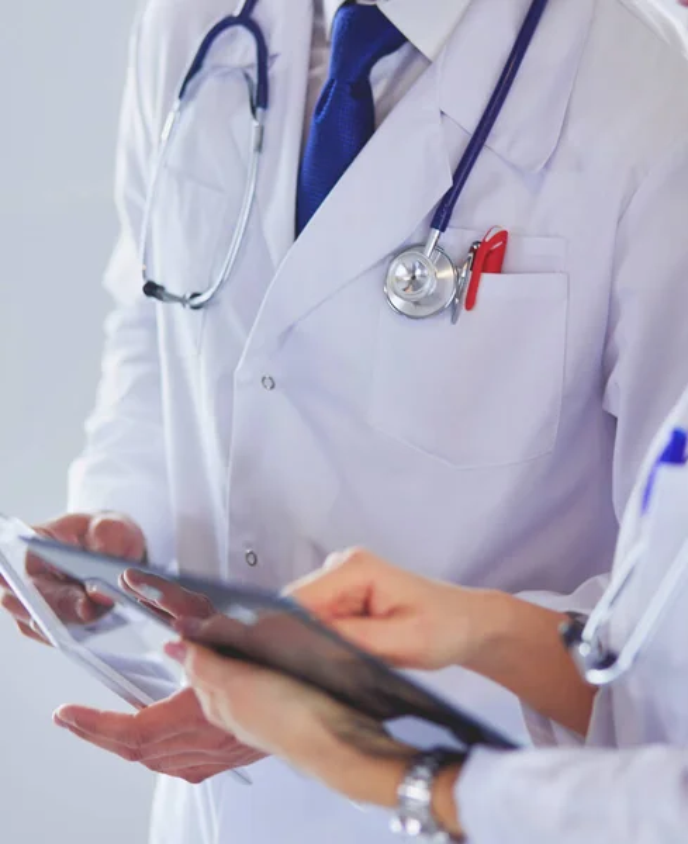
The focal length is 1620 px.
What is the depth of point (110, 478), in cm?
113.1
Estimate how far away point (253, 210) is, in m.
1.026
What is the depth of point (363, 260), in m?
0.967
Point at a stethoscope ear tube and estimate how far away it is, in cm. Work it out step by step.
Pixel: (253, 161)
Opposite edges: (180, 304), (251, 0)
Apparent size = √((251 − 180)² + (304 − 0)²) = 312 px
True size ≈ 19.7 cm
Distance = focal length × true size / apparent size = 1620 × 19.7 / 312 = 102.3 cm
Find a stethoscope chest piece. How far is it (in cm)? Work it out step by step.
Pixel: (421, 283)
Opposite edges: (393, 307), (449, 258)
Apparent size = √((449 − 393)² + (307 − 258)²) = 74 px
True size ≈ 4.4 cm
Distance = focal length × true size / apparent size = 1620 × 4.4 / 74 = 96.3 cm
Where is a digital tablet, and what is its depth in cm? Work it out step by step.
Pixel: (284, 646)
Opposite edges: (27, 540), (512, 743)
Apparent size = √((512 − 27)² + (743 − 540)²) = 526 px
True size ≈ 23.6 cm
Distance = focal length × true size / apparent size = 1620 × 23.6 / 526 = 72.7 cm
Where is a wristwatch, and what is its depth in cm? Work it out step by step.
Pixel: (421, 798)
Opposite edges: (415, 839), (434, 750)
Apparent size = √((434 − 415)² + (839 − 750)²) = 91 px
True size ≈ 4.3 cm
Distance = focal length × true size / apparent size = 1620 × 4.3 / 91 = 76.5 cm
